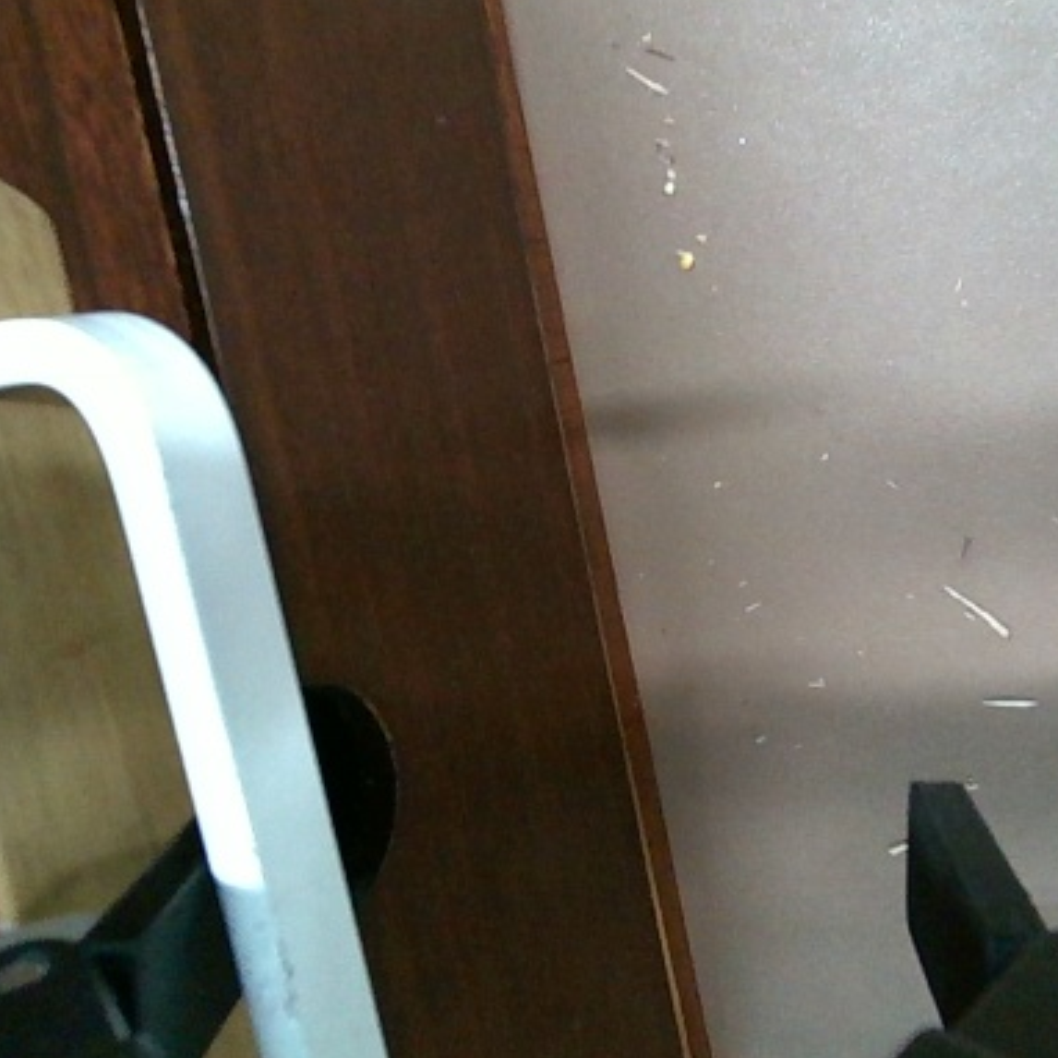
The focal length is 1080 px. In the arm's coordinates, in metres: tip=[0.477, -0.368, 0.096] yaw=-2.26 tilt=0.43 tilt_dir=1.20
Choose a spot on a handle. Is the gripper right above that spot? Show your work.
Handle: pixel (142, 391)
Going straight down, the gripper lands at: (787, 590)
Gap right in the picture ≈ -0.028 m
Gap up in the picture ≈ 0.074 m
Picture right, in the arm's axes = (cos(yaw), sin(yaw)) = (cos(-2.26), sin(-2.26)) = (-0.636, -0.772)
Picture up, in the arm's axes = (-sin(yaw), cos(yaw)) = (0.772, -0.636)
Move = gap right × picture right + gap up × picture up = -0.028 × (-0.636, -0.772) + 0.074 × (0.772, -0.636) = (0.075, -0.025) m
New position = tip + move = (0.477, -0.368) + (0.075, -0.025) = (0.552, -0.393) m
Distance to move = √(0.075² + (-0.025)²) = 0.079 m
Lined up (within 0.02 m)? 0.079 ≥ 0.02, so no
